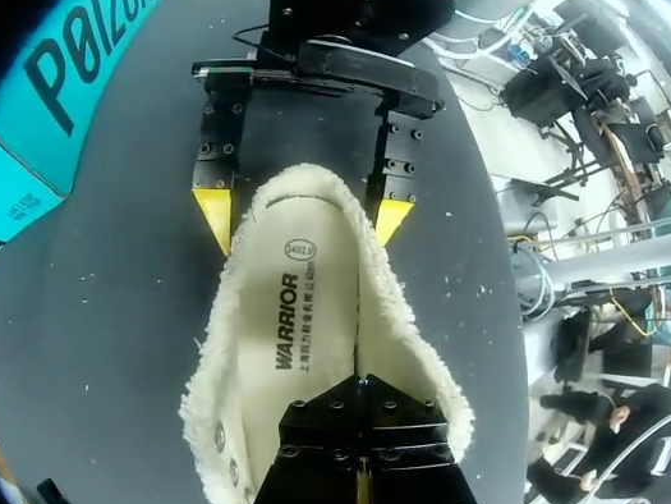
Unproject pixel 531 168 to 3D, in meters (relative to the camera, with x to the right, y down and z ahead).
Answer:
(1.290, -0.621, 1.415)

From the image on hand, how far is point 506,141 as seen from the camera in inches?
55.19

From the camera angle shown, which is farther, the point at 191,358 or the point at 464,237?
the point at 464,237

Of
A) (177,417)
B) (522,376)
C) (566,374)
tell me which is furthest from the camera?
(566,374)

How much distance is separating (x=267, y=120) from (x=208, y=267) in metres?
0.119

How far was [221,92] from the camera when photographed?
10.6 centimetres

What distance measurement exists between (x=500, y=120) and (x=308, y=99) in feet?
6.094

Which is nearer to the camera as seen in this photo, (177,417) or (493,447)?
(177,417)

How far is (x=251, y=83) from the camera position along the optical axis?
0.361 feet

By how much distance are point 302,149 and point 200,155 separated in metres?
0.093

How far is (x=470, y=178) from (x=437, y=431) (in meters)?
0.222

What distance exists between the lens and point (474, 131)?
1.321 meters

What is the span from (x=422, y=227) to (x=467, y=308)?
73 millimetres

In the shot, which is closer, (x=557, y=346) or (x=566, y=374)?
(x=566, y=374)

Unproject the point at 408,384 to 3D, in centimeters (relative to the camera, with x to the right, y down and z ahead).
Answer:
(2.9, 5.4, 9.7)

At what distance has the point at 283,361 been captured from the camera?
0.132 m

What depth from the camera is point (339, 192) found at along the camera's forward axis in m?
0.139

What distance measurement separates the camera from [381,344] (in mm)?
117

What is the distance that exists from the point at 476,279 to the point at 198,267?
0.670ft

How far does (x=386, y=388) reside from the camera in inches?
3.80

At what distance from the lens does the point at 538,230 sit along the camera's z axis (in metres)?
0.840

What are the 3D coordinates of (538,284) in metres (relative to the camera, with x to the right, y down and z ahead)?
(0.687, 0.092, 0.723)

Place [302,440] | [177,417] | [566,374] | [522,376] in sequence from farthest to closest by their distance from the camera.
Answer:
[566,374] → [522,376] → [177,417] → [302,440]
